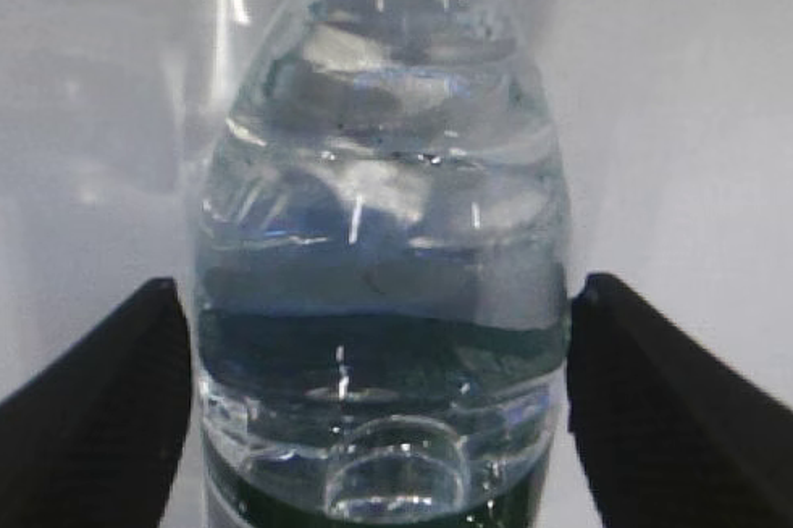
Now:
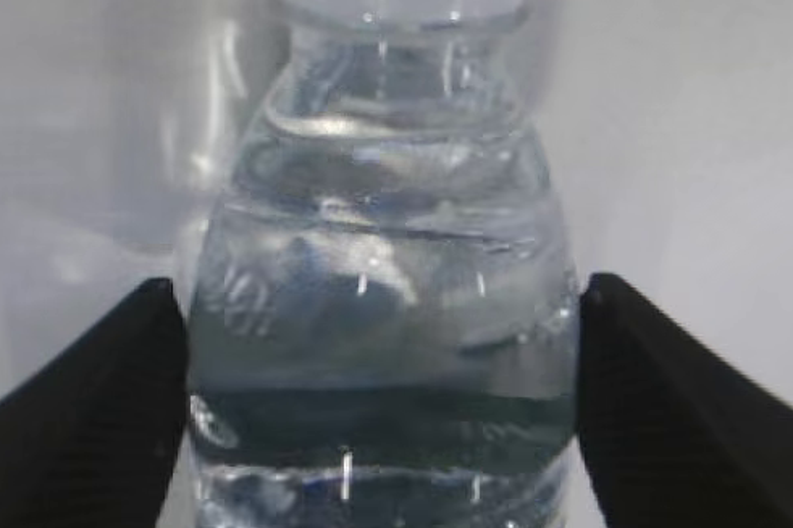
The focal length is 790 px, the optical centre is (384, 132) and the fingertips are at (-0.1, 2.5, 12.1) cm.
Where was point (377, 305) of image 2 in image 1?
[377, 235]
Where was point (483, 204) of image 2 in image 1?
[481, 131]
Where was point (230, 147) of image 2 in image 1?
[235, 77]
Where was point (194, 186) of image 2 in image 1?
[201, 122]
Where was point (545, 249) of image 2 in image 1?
[541, 180]
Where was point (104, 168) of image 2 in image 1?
[117, 102]
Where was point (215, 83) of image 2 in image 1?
[224, 15]
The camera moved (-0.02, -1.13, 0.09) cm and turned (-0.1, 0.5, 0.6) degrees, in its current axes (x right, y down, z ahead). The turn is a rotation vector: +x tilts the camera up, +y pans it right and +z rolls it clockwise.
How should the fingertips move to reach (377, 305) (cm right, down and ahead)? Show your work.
Match in image 1: (377, 235)
Lens distortion: small
Corrected for the turn = (377, 235) rotated by (0.1, -0.5, -0.6) degrees = (371, 234)
Disparity in y = 234 - 305 = -71 px
Pixels from centre = 234 - 132 = 102 px
Depth = (focal length * move down - pixels from centre * move ahead) / disparity = (790 * (-1.13) - 102 * 0.09) / (-71) = (-892.7 - 9.18) / (-71) = -901.88 / (-71) = 12.7 cm
Right of the camera = (x - centre x) * depth / focal length = (377 - 384) * 12.7 / 790 = -0.1 cm
Down from the camera = (y - centre y) * depth / focal length = (305 - 132) * 12.7 / 790 = 2.8 cm
Offset = (right, down, depth) - fingertips = (-0.1, 2.8, 12.7) - (-0.1, 2.5, 12.1) = (0.0, 0.3, 0.6) cm
Would the fingertips close on that exact spot? yes
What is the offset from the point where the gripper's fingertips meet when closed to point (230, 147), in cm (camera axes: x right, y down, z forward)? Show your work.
Match in image 1: (235, 77)
Lens distortion: small
Corrected for the turn = (235, 77) rotated by (0.1, -0.5, -0.6) degrees = (227, 77)
Disparity in y = 77 - 147 = -70 px
Pixels from centre = 77 - 132 = -55 px
Depth = (focal length * move down - pixels from centre * move ahead) / disparity = (790 * (-1.13) - (-55) * 0.09) / (-70) = (-892.7 - (-4.95)) / (-70) = -887.75 / (-70) = 12.7 cm
Right of the camera = (x - centre x) * depth / focal length = (230 - 384) * 12.7 / 790 = -2.5 cm
Down from the camera = (y - centre y) * depth / focal length = (147 - 132) * 12.7 / 790 = 0.2 cm
Offset = (right, down, depth) - fingertips = (-2.5, 0.2, 12.7) - (-0.1, 2.5, 12.1) = (-2.4, -2.3, 0.6) cm
Would the fingertips close on that exact spot? no
